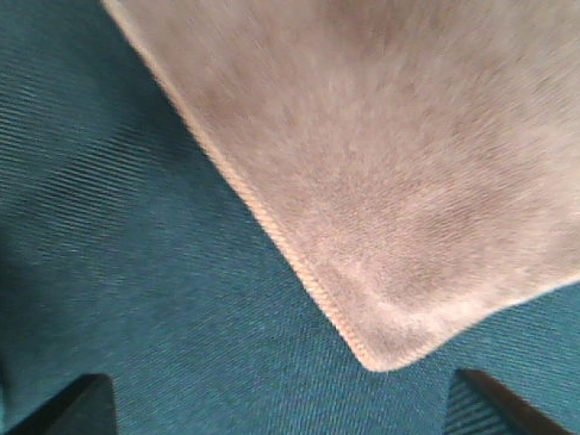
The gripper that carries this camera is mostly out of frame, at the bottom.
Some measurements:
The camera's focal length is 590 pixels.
the towel at pixel column 423, row 179 approach-axis distance ahead of gripper: 10.0 cm
the towel at pixel column 423, row 179 vertical offset from gripper line, end-effector frame: 2.6 cm up
the towel at pixel column 423, row 179 left-right offset from the gripper axis: 5.2 cm right
